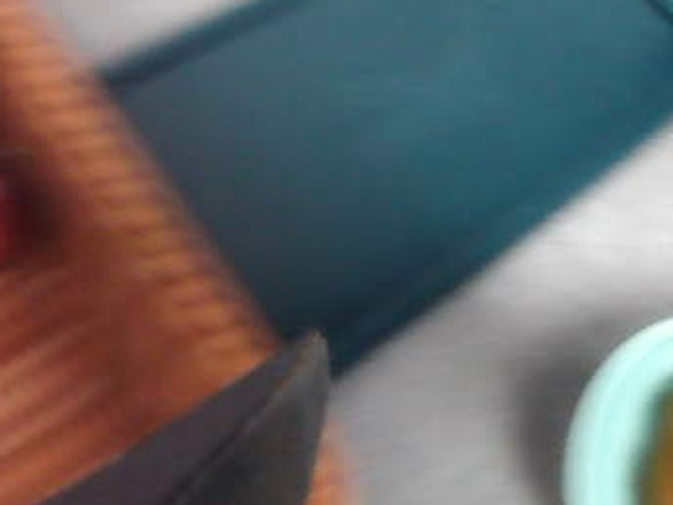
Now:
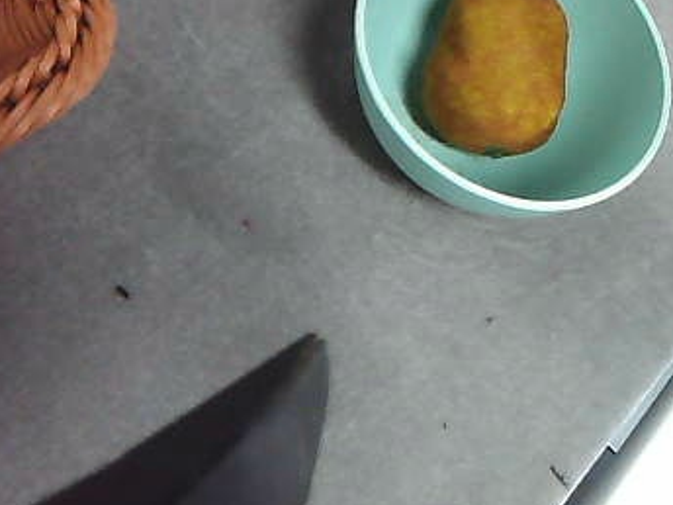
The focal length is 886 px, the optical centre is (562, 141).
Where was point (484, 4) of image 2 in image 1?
out of view
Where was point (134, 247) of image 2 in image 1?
out of view
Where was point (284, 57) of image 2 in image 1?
[504, 459]
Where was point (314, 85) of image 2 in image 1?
[532, 489]
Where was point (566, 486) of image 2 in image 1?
out of view
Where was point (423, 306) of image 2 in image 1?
out of view
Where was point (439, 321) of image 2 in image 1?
out of view
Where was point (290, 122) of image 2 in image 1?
out of view
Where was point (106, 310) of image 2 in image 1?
out of view
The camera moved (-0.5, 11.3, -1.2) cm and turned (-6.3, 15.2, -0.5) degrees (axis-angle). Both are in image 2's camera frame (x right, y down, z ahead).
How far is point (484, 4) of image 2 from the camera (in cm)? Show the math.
In image 1: out of view, so can't triangulate
Estimated depth ≈ 33.3 cm
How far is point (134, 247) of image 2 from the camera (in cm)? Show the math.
In image 1: out of view, so can't triangulate
Estimated depth ≈ 28.7 cm
